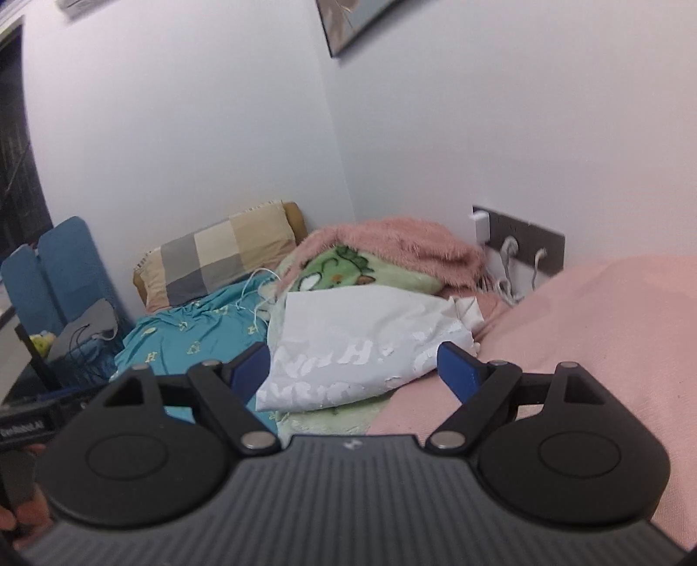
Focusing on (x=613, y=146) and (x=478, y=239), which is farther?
(x=478, y=239)

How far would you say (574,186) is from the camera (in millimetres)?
404

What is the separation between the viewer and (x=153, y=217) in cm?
131.2

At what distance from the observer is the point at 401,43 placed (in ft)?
2.206

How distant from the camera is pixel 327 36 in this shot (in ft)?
3.314

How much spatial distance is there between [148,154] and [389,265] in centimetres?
131.9

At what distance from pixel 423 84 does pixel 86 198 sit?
5.133ft

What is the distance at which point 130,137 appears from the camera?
3.779ft

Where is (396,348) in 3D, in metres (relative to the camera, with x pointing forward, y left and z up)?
(0.351, -0.047, -0.086)

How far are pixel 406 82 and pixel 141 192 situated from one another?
4.128 feet

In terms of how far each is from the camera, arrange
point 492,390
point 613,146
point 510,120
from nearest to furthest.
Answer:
point 492,390 < point 613,146 < point 510,120

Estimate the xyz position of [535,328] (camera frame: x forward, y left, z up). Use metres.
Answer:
(0.292, -0.187, -0.060)

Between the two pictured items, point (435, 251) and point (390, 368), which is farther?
point (435, 251)

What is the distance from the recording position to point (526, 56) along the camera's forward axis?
376 mm

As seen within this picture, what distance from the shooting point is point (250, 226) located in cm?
127.7

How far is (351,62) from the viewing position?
3.236ft

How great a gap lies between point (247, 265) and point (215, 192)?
1.465 ft

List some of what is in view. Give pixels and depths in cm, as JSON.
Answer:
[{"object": "folded white garment", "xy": [362, 344], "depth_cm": 38.5}, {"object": "green cartoon blanket", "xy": [336, 270], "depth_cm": 57.2}, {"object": "pink fluffy blanket", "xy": [401, 244], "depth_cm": 57.7}, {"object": "checked pillow", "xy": [218, 257], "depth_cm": 119.6}, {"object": "pink sheet", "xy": [588, 340], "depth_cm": 22.6}, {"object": "teal patterned sheet", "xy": [196, 335], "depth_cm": 90.6}]
